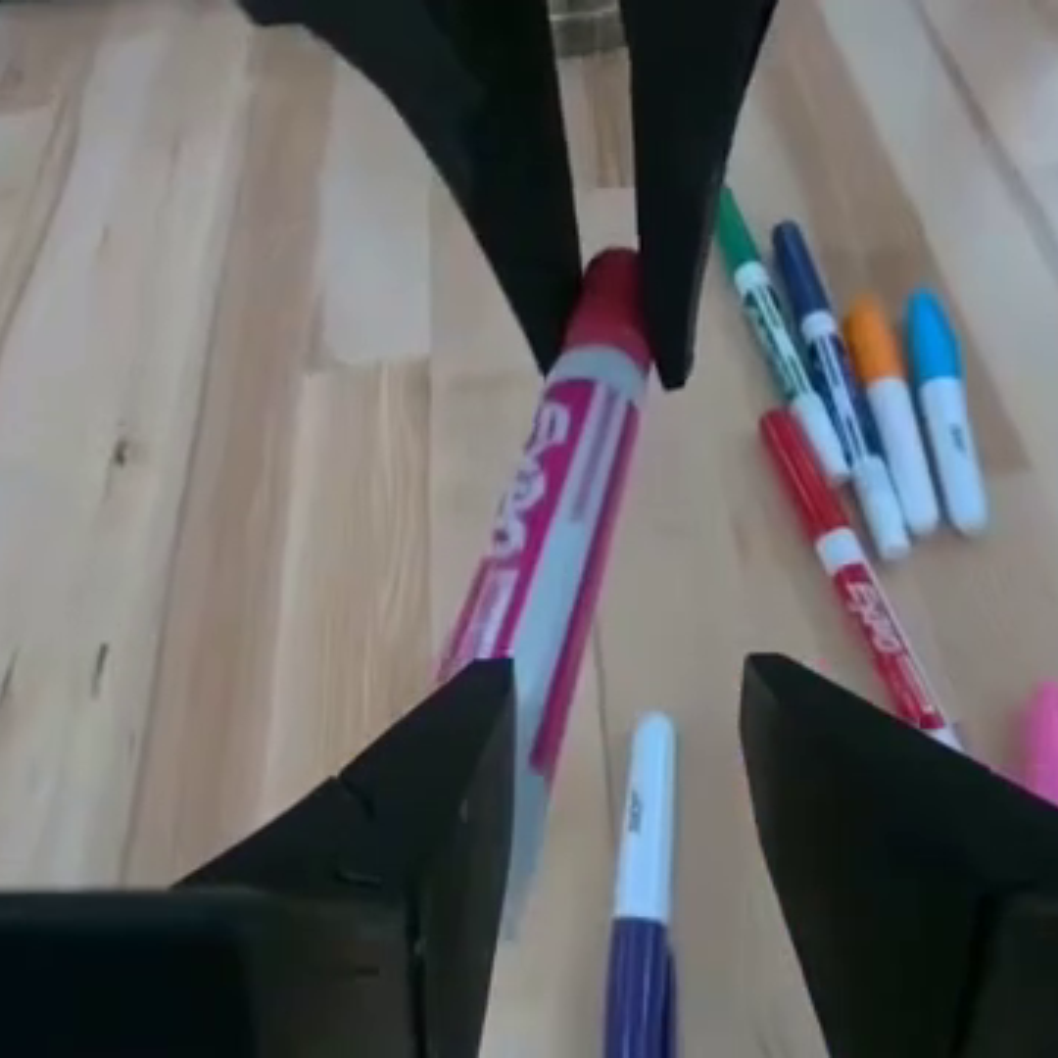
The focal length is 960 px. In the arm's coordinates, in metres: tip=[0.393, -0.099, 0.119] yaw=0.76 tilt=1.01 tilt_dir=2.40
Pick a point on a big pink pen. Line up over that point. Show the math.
Big pink pen: at (551, 545)
Spot straight below the gripper: (668, 963)
Error right in the image ≈ -0.011 m
Error up in the image ≈ 0.025 m
Image right, in the arm's axes = (cos(yaw), sin(yaw)) = (cos(0.76), sin(0.76)) = (0.725, 0.689)
Image up, in the arm's axes = (-sin(yaw), cos(yaw)) = (-0.689, 0.725)
Move = error right × image right + error up × image up = -0.011 × (0.725, 0.689) + 0.025 × (-0.689, 0.725) = (-0.025, 0.011) m
Target = tip + move = (0.393, -0.099) + (-0.025, 0.011) = (0.368, -0.088) m
Distance to move = √((-0.025)² + 0.011²) = 0.027 m
Lined up already (within 0.02 m)? 0.027 ≥ 0.02, so no
